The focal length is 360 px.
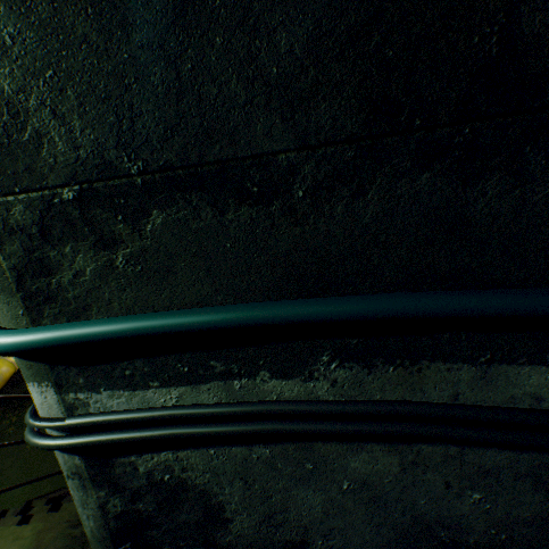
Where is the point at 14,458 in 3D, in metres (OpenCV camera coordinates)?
(-3.52, 2.48, 4.93)

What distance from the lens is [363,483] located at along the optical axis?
1.77 metres

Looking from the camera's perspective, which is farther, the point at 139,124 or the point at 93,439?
the point at 93,439

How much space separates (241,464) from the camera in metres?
1.86

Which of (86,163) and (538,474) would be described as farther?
(538,474)

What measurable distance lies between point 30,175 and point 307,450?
169 cm

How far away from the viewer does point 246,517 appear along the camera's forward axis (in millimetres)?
1959

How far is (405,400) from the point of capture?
5.11 feet

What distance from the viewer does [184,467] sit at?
6.19ft

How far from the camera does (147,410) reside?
1.75 m

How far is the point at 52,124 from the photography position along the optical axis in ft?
4.20

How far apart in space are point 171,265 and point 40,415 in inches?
45.6

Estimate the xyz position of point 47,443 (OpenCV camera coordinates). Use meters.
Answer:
(-1.12, 0.83, 1.79)

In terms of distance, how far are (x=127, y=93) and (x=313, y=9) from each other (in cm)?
65

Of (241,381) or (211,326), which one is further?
(241,381)

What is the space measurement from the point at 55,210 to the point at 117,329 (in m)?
0.54

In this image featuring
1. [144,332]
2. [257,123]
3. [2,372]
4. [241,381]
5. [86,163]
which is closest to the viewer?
[257,123]

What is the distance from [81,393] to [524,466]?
2.02m

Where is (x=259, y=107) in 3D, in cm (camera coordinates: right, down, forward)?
(-5, -56, 121)

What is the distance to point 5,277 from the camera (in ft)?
5.21

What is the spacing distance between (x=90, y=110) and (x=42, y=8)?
291 millimetres

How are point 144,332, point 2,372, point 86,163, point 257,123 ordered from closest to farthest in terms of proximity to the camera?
point 257,123 < point 86,163 < point 144,332 < point 2,372

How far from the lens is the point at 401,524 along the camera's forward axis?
1.80 metres
